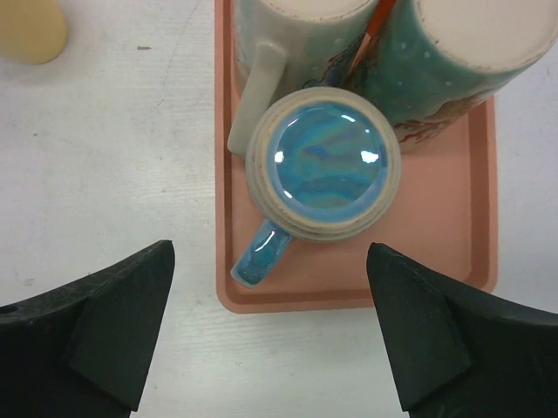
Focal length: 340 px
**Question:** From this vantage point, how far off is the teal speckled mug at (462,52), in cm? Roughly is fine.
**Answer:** 16

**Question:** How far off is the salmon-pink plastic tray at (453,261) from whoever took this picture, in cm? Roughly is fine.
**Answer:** 29

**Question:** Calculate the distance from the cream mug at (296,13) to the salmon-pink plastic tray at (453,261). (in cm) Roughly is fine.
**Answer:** 24

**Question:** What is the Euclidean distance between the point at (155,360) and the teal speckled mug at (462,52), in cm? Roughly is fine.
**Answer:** 31

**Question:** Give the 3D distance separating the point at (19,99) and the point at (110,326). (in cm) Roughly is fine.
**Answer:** 31

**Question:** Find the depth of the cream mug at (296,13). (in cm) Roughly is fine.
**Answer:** 16

